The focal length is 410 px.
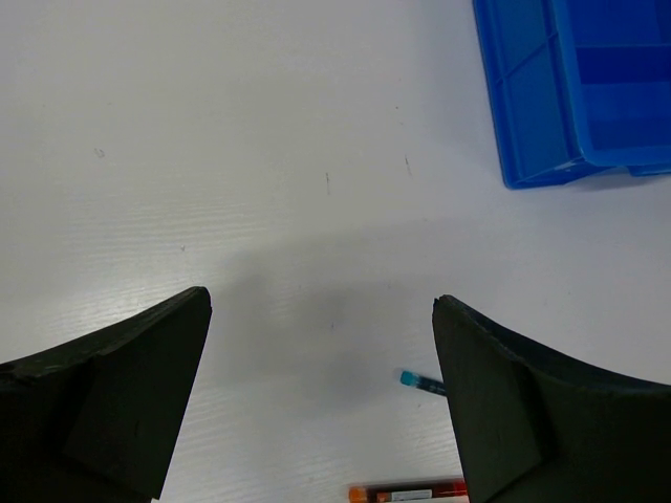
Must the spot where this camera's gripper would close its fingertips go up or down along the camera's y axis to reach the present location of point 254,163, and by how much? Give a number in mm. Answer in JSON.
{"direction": "up", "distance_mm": 81}

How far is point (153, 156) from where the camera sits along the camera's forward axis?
27.8 centimetres

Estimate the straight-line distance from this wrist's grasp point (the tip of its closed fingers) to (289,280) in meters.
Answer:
0.14

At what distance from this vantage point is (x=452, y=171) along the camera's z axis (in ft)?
1.06

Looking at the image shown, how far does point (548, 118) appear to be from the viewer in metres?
0.28

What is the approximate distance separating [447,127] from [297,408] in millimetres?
241

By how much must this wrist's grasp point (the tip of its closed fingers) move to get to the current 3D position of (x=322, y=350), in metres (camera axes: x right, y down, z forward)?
(-0.003, 0.050, 0.139)

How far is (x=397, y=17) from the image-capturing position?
0.33 meters

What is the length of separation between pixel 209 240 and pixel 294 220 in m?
0.06

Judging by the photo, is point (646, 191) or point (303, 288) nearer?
point (303, 288)

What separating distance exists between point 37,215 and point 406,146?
0.847ft

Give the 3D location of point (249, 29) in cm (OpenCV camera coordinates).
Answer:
(-6.4, -16.6, 30.1)

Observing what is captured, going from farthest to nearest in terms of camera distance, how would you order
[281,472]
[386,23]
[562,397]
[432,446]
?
1. [386,23]
2. [432,446]
3. [281,472]
4. [562,397]

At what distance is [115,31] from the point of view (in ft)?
0.92

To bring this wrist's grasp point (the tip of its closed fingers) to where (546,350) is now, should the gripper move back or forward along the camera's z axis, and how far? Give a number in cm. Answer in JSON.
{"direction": "back", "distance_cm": 5.8}

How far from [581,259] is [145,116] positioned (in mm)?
355

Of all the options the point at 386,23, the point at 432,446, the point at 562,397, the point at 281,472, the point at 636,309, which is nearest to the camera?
the point at 562,397

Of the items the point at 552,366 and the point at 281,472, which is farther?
the point at 281,472

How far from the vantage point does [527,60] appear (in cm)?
28.7

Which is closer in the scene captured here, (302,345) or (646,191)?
(302,345)

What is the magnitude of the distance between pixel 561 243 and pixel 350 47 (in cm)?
23.2

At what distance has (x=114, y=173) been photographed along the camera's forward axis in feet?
0.89

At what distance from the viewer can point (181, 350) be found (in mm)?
126

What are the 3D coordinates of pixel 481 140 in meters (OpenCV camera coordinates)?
(0.118, -0.093, 0.332)

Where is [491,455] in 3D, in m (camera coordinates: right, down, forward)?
(0.035, 0.046, 0.093)

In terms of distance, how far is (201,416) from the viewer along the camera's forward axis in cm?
26.8

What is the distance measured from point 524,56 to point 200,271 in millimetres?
273
